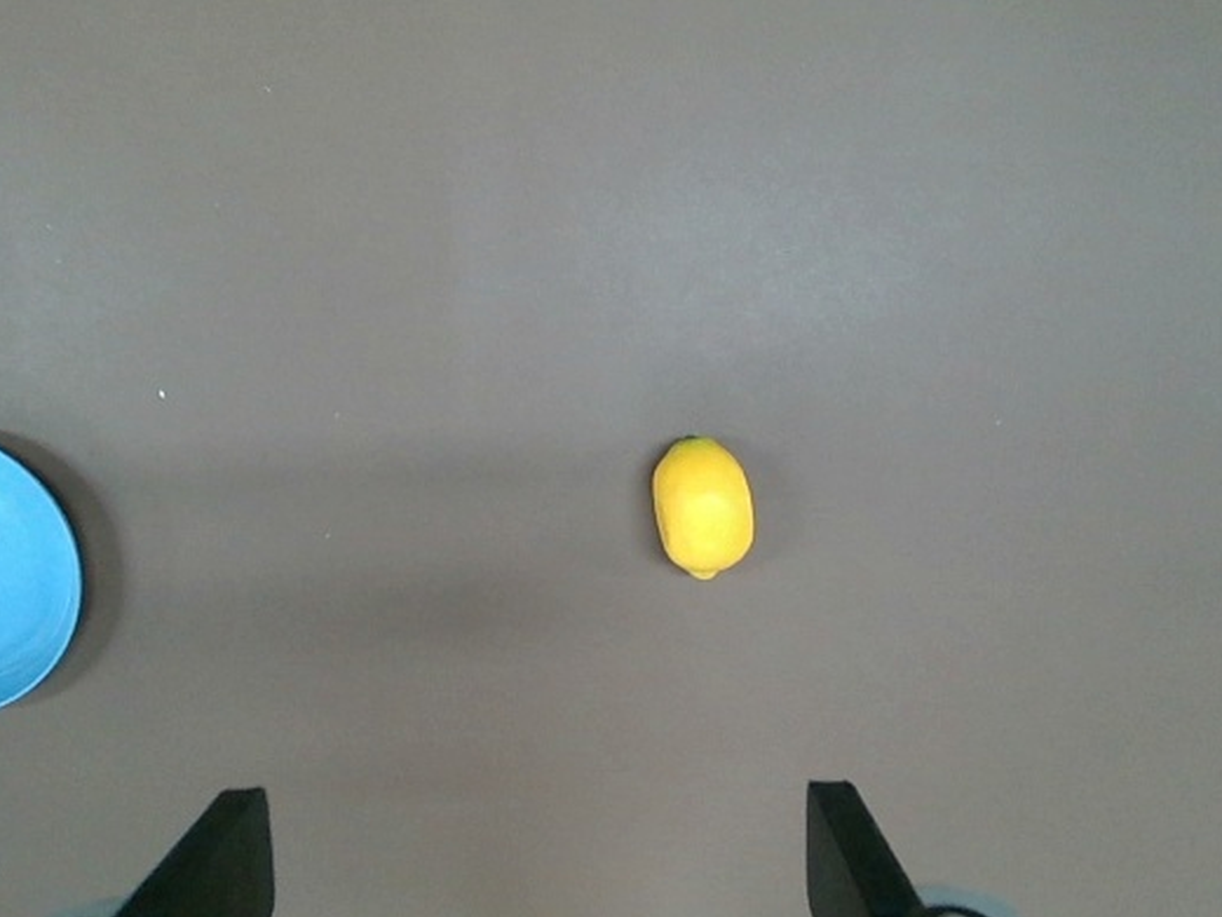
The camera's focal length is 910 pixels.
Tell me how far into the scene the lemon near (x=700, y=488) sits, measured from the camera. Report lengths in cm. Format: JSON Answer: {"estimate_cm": 54.9}
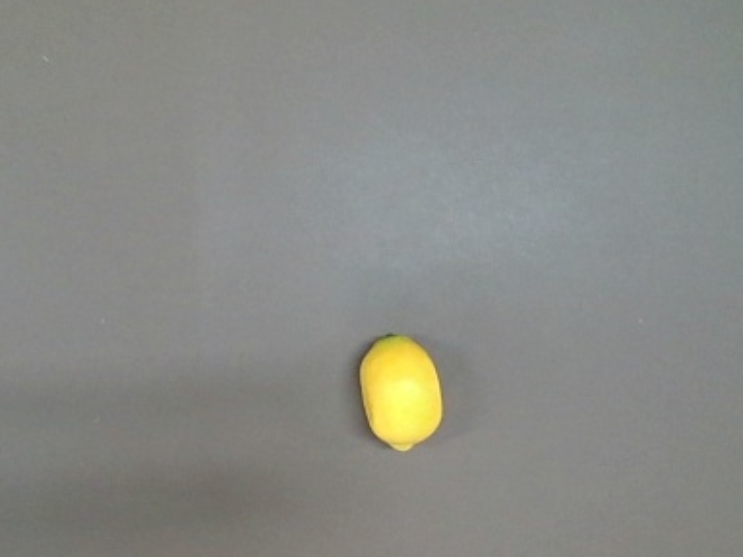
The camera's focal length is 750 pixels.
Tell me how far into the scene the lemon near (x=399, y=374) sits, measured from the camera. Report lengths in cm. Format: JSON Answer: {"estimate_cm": 55.8}
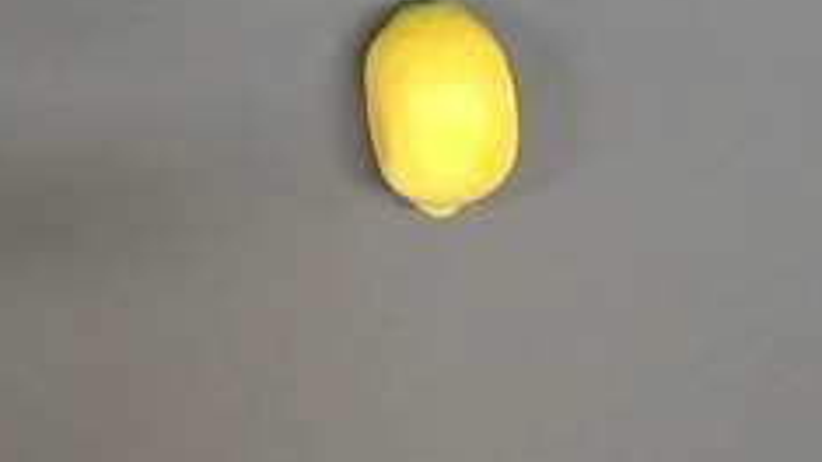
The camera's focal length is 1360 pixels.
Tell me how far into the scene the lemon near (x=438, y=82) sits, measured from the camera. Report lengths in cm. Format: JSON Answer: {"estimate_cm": 53.5}
